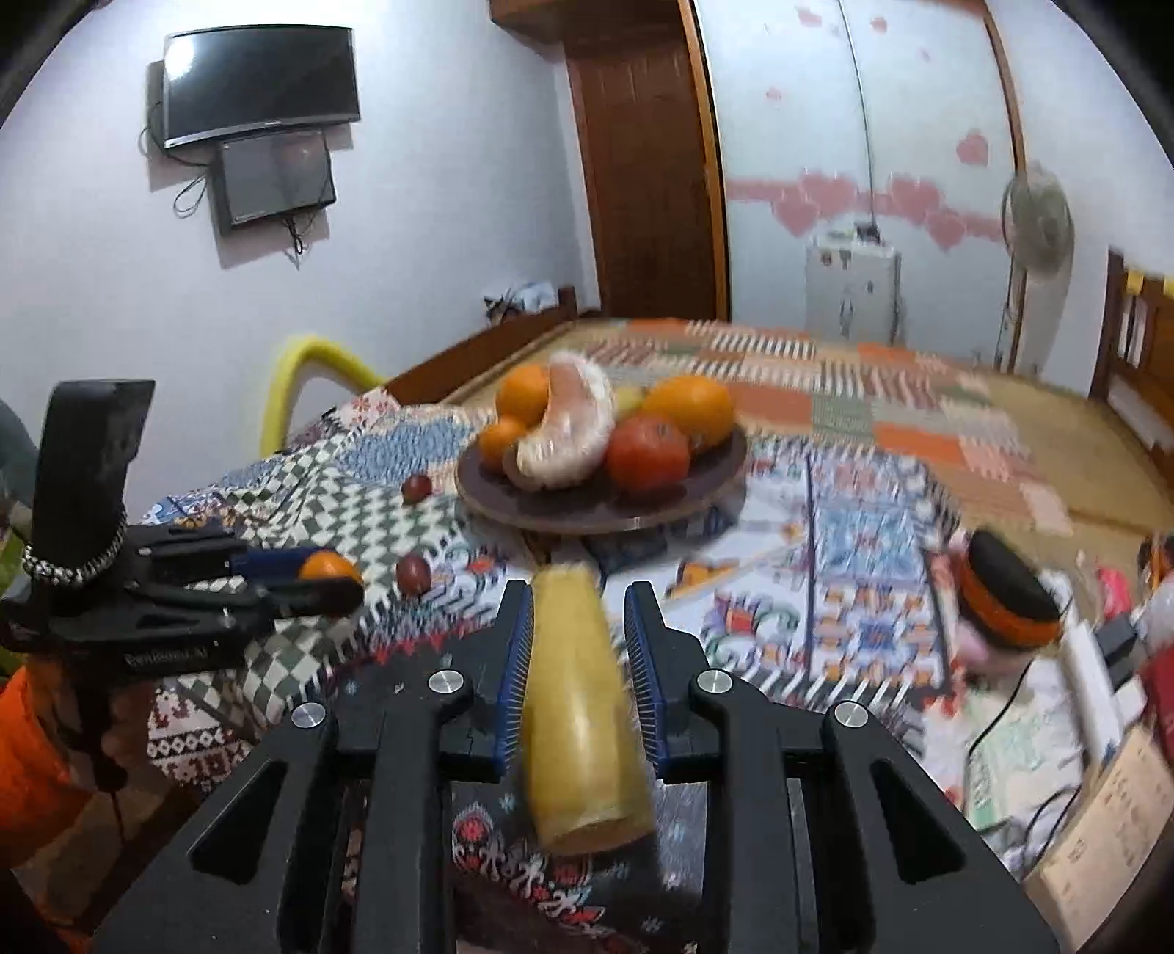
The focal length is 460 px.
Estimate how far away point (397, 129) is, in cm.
126.6
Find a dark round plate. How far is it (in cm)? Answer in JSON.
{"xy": [596, 505], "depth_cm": 26.6}
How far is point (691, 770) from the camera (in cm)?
6.3
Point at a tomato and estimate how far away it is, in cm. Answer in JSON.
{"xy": [650, 448], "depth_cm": 24.0}
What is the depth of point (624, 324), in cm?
137.8
